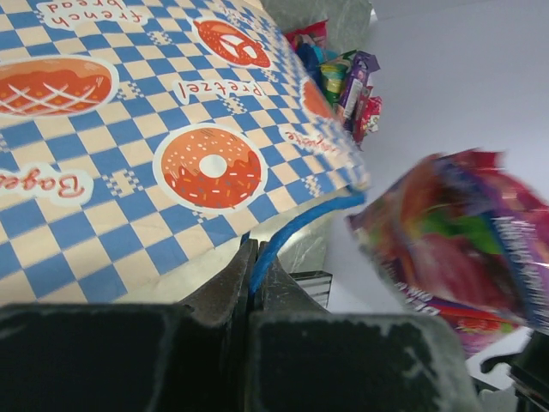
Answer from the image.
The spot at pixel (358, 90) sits 54.0 centimeters from the camera.
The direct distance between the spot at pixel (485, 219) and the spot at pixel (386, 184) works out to 73.6 centimeters.
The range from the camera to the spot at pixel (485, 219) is 14.6 centimeters.
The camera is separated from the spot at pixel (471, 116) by 75.0 centimeters.
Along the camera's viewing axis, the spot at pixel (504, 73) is 71.9 centimeters out.
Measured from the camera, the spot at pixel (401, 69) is 86.1 centimeters away.
